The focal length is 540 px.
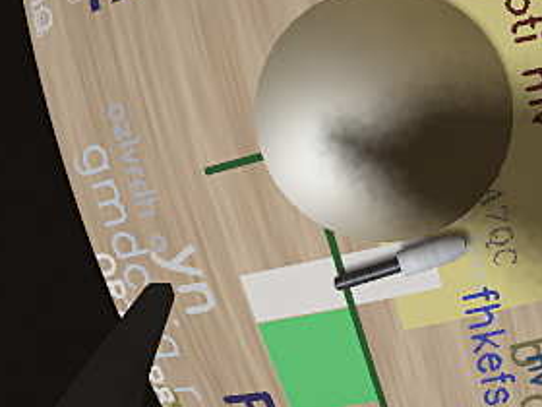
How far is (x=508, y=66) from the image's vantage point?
19.0cm

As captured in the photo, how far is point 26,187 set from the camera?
1.766 feet

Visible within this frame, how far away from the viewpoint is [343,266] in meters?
0.23

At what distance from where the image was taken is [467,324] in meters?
0.22

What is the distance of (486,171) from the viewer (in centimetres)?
20.0

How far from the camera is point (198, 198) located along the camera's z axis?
0.795 ft

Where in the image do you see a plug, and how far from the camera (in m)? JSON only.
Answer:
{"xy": [407, 262], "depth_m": 0.212}

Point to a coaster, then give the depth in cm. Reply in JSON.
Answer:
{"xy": [384, 113], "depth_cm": 20.5}
